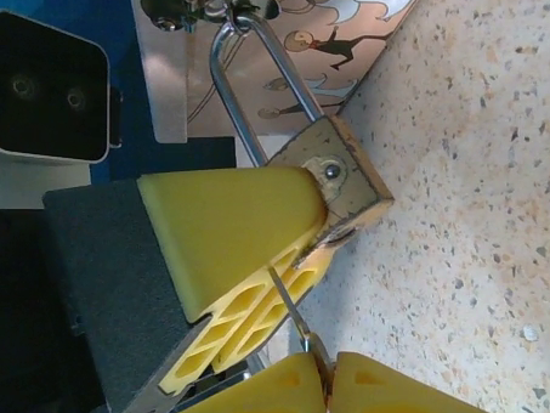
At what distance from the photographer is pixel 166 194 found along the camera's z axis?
0.350 ft

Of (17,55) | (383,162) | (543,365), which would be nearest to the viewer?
(543,365)

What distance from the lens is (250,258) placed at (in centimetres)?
10.4

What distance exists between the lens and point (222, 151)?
2.317 feet

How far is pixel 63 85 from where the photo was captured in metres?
0.160

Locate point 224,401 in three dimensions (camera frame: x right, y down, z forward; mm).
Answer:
(-8, 30, 74)

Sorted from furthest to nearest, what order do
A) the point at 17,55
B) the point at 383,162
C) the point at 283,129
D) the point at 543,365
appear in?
the point at 283,129
the point at 383,162
the point at 17,55
the point at 543,365

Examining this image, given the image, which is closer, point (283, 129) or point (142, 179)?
point (142, 179)

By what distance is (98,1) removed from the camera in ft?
2.200

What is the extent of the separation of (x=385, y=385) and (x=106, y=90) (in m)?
0.143

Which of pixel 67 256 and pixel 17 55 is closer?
pixel 67 256

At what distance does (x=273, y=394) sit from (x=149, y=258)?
45 millimetres

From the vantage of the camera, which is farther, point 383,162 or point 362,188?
point 383,162

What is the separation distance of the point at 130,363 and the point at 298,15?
0.360 feet

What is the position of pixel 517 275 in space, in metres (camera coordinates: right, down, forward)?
(0.059, 0.017, 0.110)

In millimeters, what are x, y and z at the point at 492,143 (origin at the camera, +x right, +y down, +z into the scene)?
(55, -16, 116)

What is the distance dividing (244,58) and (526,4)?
0.288 feet

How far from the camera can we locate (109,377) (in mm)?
112

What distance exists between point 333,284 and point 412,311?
3.64 inches

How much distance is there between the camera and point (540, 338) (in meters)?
0.103

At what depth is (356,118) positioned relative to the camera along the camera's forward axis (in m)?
0.207

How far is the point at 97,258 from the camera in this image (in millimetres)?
114

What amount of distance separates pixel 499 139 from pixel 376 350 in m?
0.119
